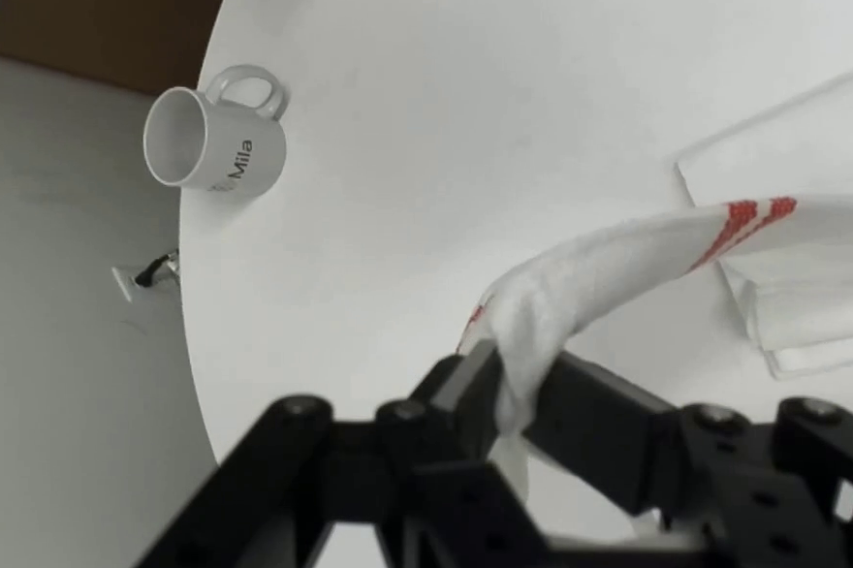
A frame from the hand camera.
To centre the white mug in the shot, which way should the camera pan, left or right?
=> left
Tapping the white mug on its right edge sends it which way, toward the centre or away from the centre of the image?
=> away from the centre
